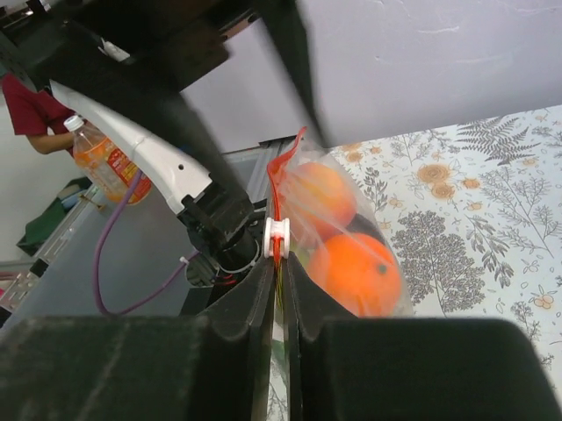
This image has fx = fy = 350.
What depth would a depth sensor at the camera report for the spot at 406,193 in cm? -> 50.3 centimetres
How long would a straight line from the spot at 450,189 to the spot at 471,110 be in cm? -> 20.7 centimetres
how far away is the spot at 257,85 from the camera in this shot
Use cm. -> 64.3 centimetres
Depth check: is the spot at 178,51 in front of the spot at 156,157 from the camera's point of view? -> yes
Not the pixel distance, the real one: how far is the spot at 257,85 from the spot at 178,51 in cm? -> 49.1 centimetres
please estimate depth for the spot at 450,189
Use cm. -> 47.9 centimetres
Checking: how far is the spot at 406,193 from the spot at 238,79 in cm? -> 37.0 centimetres
